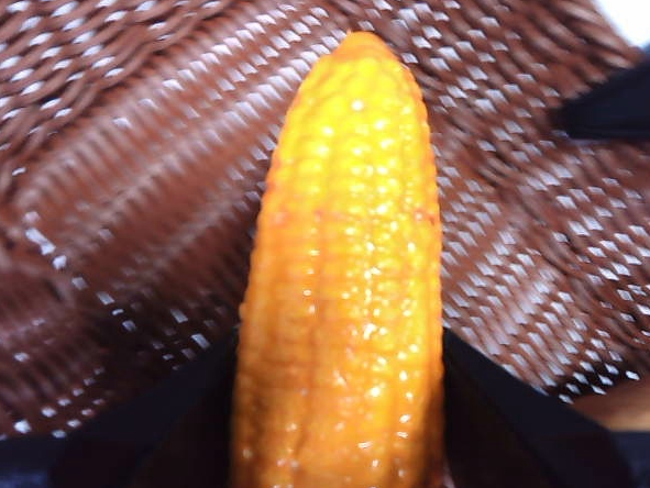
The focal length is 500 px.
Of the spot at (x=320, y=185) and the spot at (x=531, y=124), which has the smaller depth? The spot at (x=320, y=185)
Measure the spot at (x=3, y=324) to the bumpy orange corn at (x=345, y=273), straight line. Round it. About 12 centimetres
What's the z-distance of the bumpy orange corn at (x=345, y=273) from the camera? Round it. About 10 centimetres
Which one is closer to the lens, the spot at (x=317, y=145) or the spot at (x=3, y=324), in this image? The spot at (x=317, y=145)
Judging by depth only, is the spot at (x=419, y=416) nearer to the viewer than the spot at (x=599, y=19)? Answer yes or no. Yes
